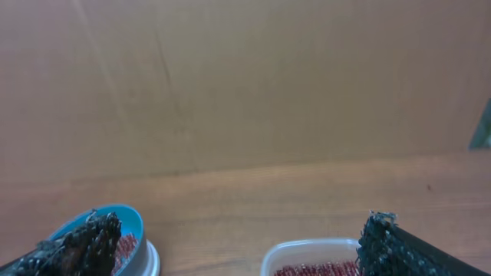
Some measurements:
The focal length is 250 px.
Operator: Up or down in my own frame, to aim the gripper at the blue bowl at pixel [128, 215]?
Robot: Down
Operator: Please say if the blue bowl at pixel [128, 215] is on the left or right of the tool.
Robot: Left
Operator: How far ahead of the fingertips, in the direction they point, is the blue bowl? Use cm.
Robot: 26.9cm
